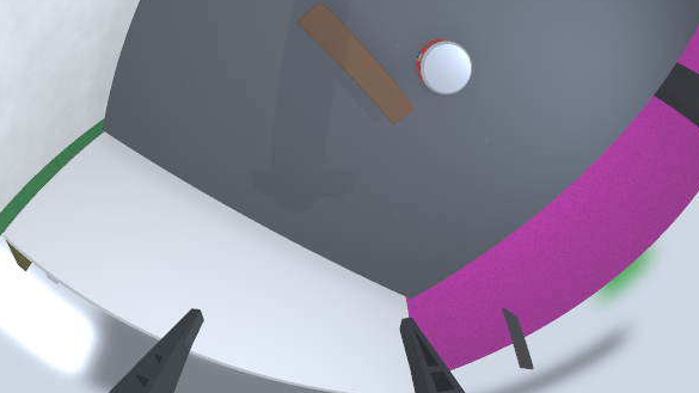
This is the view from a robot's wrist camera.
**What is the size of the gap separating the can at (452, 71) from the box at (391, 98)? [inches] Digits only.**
1.5

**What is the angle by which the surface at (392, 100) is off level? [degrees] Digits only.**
0

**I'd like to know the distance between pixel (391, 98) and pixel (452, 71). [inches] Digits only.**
5.8

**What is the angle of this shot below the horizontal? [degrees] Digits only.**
52

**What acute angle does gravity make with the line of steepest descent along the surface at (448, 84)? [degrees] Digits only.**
90

